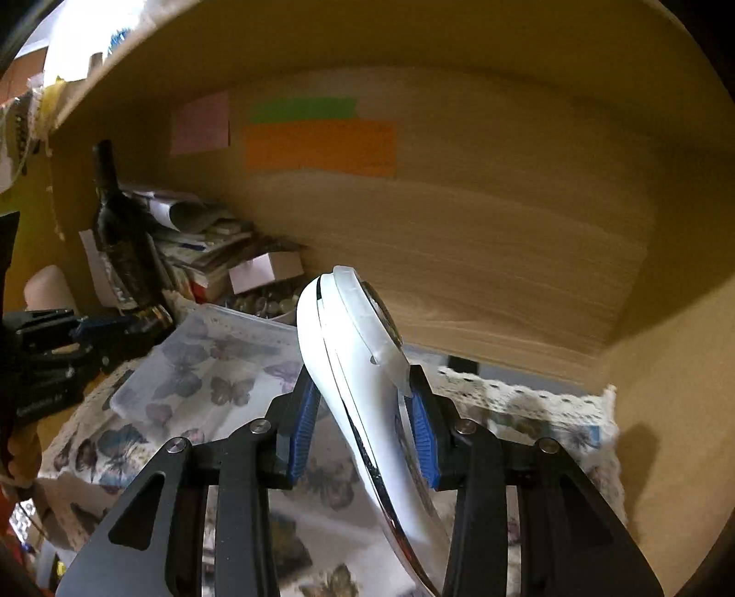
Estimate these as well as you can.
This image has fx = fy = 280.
From the box at (207, 358), how far is the spot at pixel (471, 224)? Answer: About 344 mm apart.
I need to know if the spot at pixel (141, 294) is closer than 700 mm to the camera. True or false? Answer: True.
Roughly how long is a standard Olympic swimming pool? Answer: An Olympic swimming pool is 50 metres long.
At what distance from the camera does the spot at pixel (471, 224) appear? Answer: About 276 mm.
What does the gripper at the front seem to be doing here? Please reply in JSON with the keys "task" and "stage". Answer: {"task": "picking up or moving a glossy handheld object", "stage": "the object is between the gripper's jaws"}
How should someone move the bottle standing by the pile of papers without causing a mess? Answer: Grip it firmly around the body, lift it straight up, and keep it clear of the stacked papers beside it.
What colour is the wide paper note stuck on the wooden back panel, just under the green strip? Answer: The wide note under the green strip is orange.
